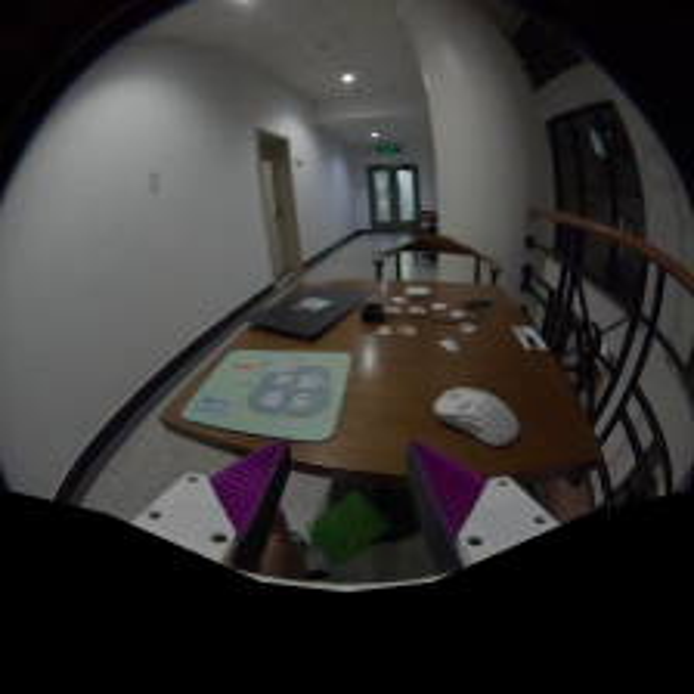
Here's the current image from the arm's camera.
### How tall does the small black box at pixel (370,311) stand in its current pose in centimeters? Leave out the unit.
2.9

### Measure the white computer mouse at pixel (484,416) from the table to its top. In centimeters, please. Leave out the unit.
4.1

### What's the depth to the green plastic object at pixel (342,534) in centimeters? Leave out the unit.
81.6

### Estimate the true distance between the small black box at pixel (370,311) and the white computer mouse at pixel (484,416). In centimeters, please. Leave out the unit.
37.8

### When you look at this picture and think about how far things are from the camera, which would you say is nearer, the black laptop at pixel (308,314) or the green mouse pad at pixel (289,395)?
green mouse pad

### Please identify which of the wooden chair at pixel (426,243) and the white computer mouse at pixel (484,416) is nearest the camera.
white computer mouse

